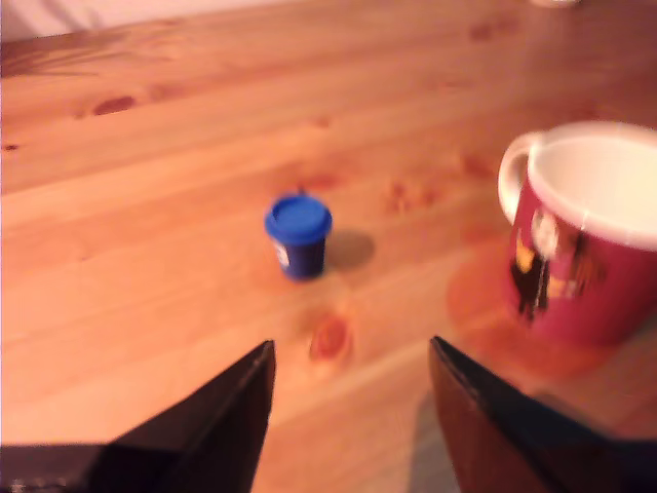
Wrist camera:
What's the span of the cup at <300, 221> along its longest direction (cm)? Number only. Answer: 4.8
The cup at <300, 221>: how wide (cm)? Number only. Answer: 3.2
